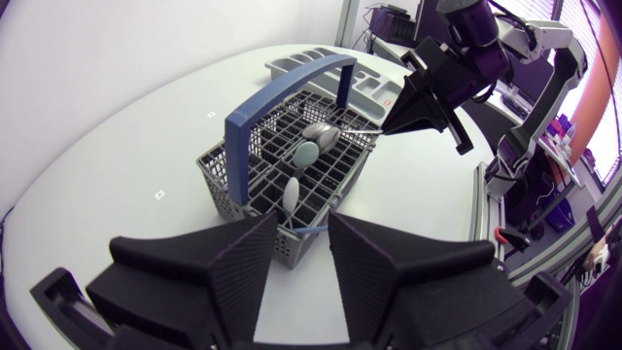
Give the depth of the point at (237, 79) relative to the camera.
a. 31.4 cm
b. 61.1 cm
b
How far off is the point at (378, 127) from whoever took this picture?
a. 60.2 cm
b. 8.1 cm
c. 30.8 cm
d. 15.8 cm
c
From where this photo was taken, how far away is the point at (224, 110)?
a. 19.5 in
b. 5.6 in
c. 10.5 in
a
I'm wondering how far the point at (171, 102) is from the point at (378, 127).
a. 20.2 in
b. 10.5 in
a
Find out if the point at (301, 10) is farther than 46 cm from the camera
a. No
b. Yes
b
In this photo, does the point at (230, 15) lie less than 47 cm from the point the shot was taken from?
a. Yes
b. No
b
